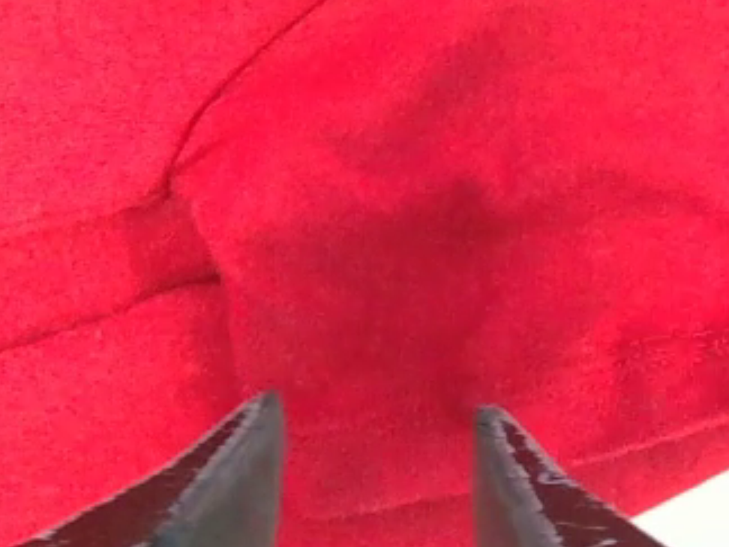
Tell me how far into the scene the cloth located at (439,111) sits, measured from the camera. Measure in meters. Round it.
0.19 m.

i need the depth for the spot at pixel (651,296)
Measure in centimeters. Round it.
21 cm.

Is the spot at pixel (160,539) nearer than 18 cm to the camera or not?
Yes.

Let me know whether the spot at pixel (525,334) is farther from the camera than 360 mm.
No.

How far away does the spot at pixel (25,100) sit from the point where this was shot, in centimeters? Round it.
17 cm.

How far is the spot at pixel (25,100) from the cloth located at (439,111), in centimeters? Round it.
8 cm.

